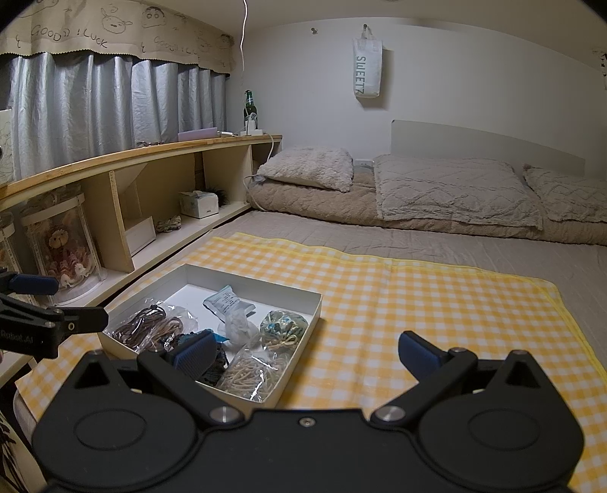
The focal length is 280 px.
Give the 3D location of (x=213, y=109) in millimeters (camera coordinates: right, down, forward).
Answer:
(-505, -809, 1264)

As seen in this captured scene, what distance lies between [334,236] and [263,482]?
90.4 centimetres

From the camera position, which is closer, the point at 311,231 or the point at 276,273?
the point at 276,273

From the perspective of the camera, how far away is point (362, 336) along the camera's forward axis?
1.569 feet

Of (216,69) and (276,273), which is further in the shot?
(216,69)

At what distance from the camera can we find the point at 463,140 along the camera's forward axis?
113.5 cm

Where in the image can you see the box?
(304, 300)

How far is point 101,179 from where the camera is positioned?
1.612 feet

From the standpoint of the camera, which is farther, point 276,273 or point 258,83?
point 258,83

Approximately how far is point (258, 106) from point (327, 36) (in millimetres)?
536

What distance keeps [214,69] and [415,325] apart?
1.45m

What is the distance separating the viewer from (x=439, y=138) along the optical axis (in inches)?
46.04

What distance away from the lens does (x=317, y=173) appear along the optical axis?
1.08 m

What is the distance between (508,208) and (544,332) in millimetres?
652

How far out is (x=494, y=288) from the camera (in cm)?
58.7

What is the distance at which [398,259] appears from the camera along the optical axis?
2.468ft

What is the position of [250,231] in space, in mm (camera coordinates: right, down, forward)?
(-197, -105, 925)

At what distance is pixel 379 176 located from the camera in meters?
1.12
